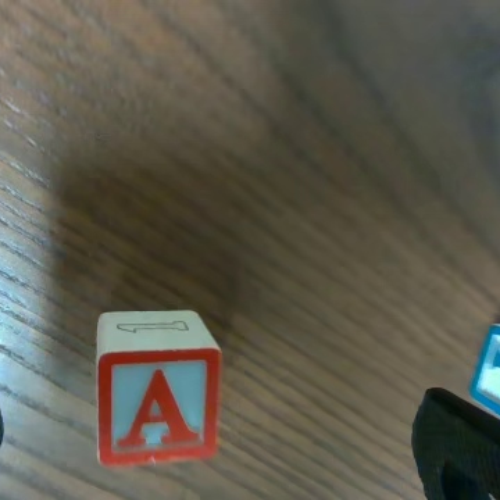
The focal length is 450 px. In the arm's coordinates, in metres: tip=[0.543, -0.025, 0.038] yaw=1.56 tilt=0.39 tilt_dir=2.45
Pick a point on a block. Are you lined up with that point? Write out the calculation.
Block: pixel (159, 347)
Going straight down, the gripper lands at: (184, 381)
Error right in the image ≈ -0.006 m
Error up in the image ≈ 0.009 m
Image right, in the arm's axes = (cos(yaw), sin(yaw)) = (cos(1.56), sin(1.56)) = (0.011, 1.000)
Image up, in the arm's axes = (-sin(yaw), cos(yaw)) = (-1.000, 0.011)
Move = error right × image right + error up × image up = -0.006 × (0.011, 1.000) + 0.009 × (-1.000, 0.011) = (-0.009, -0.006) m
New position = tip + move = (0.543, -0.025) + (-0.009, -0.006) = (0.534, -0.031) m
Length of the move = √((-0.009)² + (-0.006)²) = 0.011 m
Lined up (within 0.02 m)? 0.011 < 0.02, so yes
